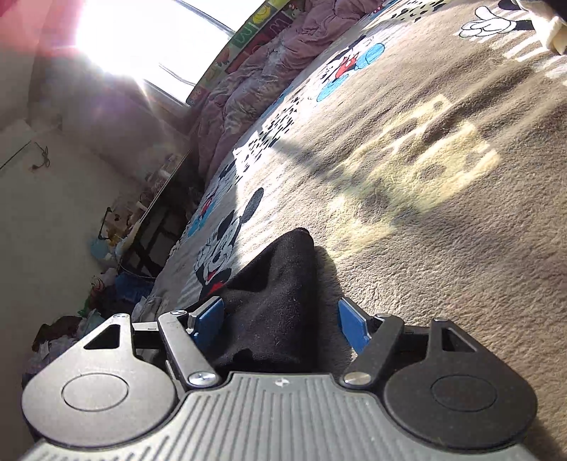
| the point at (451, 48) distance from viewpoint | 0.6 ft |
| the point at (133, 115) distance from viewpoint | 5.4 ft |
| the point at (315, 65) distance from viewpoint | 2.7 ft |
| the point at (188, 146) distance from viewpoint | 5.9 ft |
